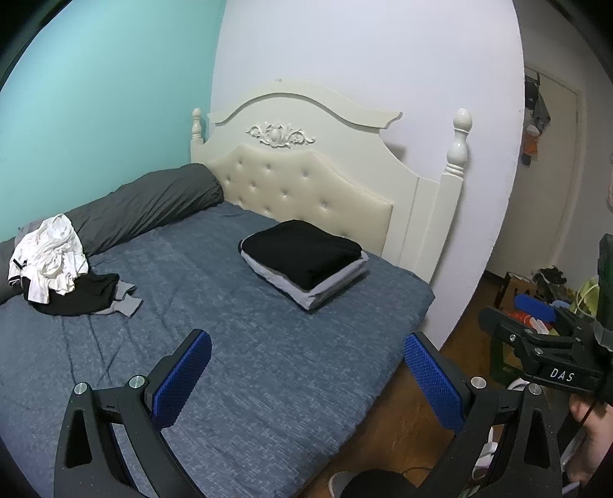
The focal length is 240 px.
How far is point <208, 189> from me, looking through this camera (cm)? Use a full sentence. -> Seen from the camera, point <208, 189> lies at a depth of 111.7cm.
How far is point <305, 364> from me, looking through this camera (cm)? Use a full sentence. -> Seen from the camera, point <305, 364> lies at a depth of 48.0cm.
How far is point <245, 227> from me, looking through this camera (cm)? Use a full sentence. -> Seen from the camera, point <245, 227> lies at a depth of 100.5cm.
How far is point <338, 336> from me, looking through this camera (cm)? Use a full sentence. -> Seen from the camera, point <338, 336> lies at a depth of 54.8cm.
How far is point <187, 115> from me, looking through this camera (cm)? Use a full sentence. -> Seen from the camera, point <187, 115> lies at a depth of 112.3cm.
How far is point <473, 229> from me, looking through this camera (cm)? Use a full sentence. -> Seen from the camera, point <473, 229> lies at a depth of 66.1cm.
